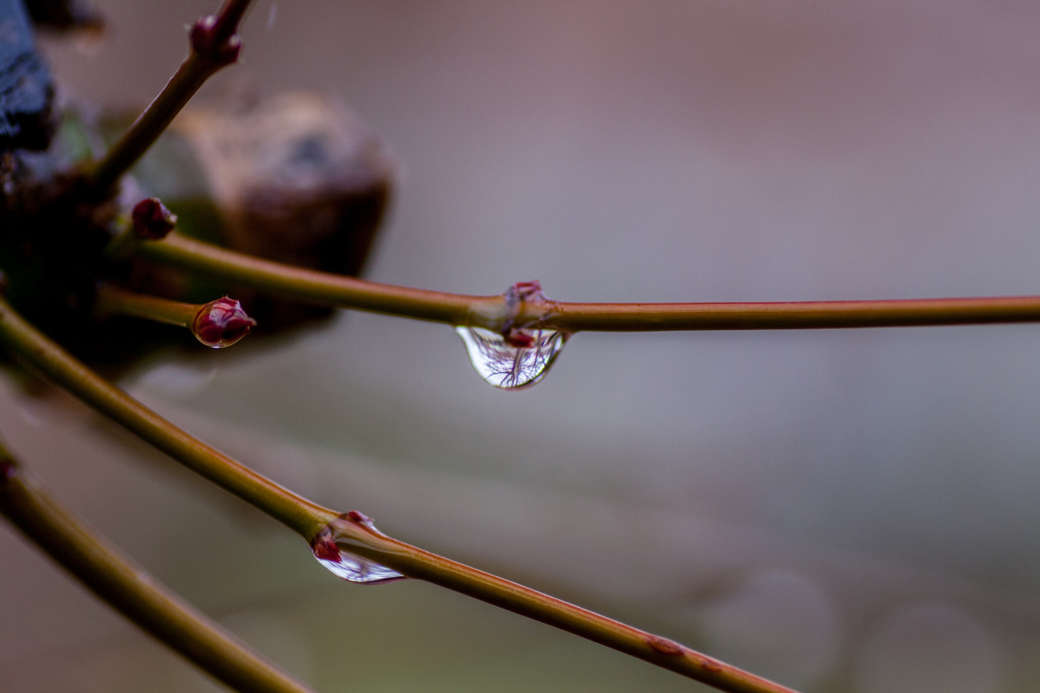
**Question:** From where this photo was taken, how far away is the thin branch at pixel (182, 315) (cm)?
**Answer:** Maybe 7.4 cm.

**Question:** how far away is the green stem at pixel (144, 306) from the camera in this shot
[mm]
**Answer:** I'd estimate 79 mm.

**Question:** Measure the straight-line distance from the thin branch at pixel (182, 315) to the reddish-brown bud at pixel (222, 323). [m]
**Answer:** Roughly 0.005 m in a straight line.

